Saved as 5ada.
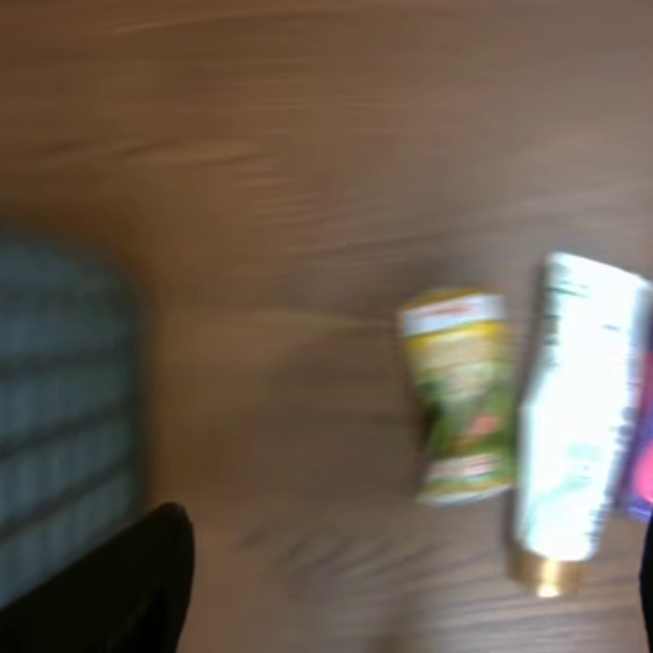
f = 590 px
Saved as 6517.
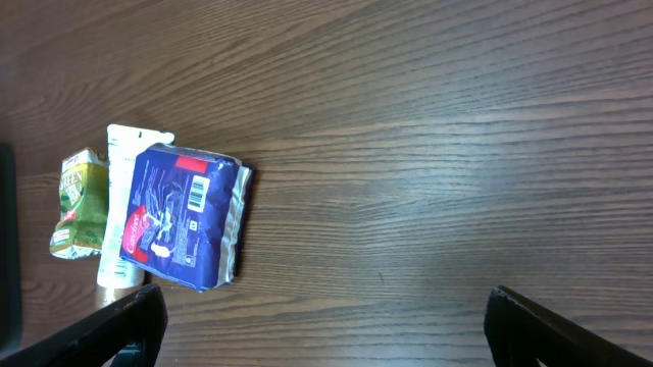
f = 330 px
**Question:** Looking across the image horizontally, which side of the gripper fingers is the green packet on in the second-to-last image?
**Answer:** right

